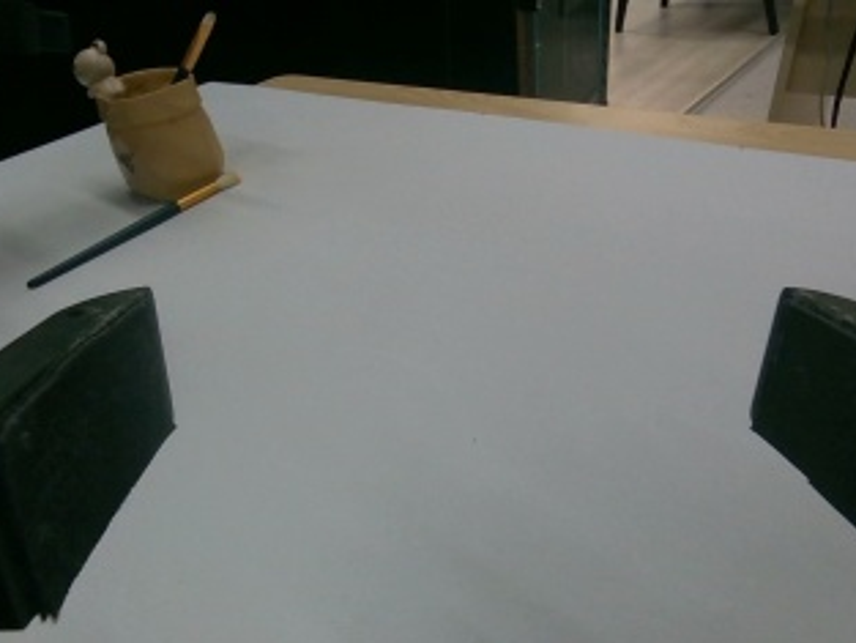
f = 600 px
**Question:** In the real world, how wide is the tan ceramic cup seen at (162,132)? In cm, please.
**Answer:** 7.3 centimetres

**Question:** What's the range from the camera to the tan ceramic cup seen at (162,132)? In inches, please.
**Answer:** 16.1 inches

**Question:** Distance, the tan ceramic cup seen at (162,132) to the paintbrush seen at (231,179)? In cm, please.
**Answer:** 5.6 centimetres

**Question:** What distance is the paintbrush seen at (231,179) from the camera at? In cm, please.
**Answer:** 44.5 centimetres

